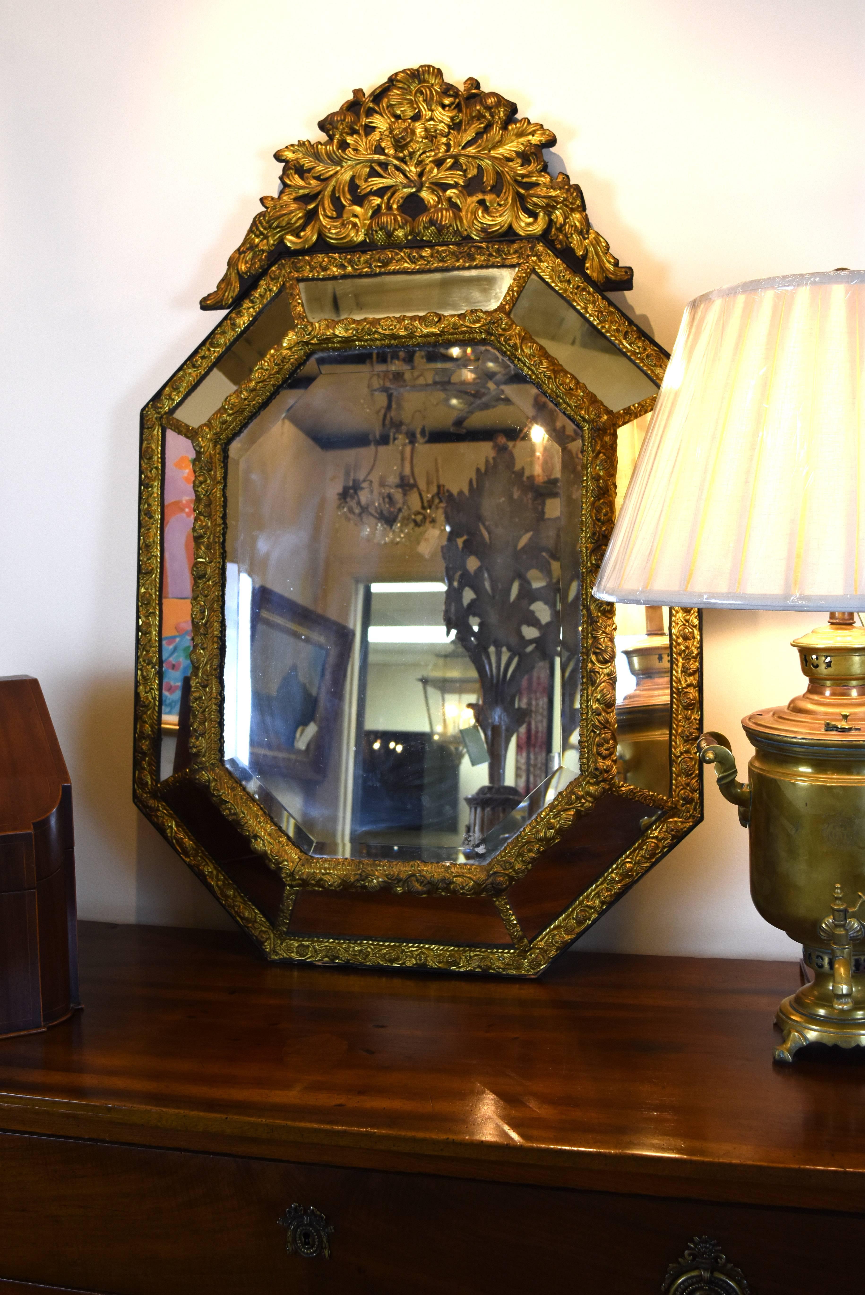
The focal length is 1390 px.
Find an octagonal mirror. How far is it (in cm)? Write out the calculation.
Position in the image: (407, 560)
Endpoints: (407, 74), (414, 961)
Apparent span = sqrt((414 - 407)**2 + (961 - 74)**2) = 887 px
True span ~ 97.3 cm
Distance = focal length * true span / apparent span = 1390 * 97.3 / 887 = 152.5 cm
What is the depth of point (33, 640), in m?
1.77
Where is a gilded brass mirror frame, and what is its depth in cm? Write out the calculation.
Position in the image: (594, 624)
Endpoints: (380, 255), (432, 967)
Apparent span = sqrt((432 - 380)**2 + (967 - 255)**2) = 714 px
True span ~ 77.7 cm
Distance = focal length * true span / apparent span = 1390 * 77.7 / 714 = 151.3 cm
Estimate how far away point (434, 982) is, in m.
1.50
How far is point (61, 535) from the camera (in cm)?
175.5
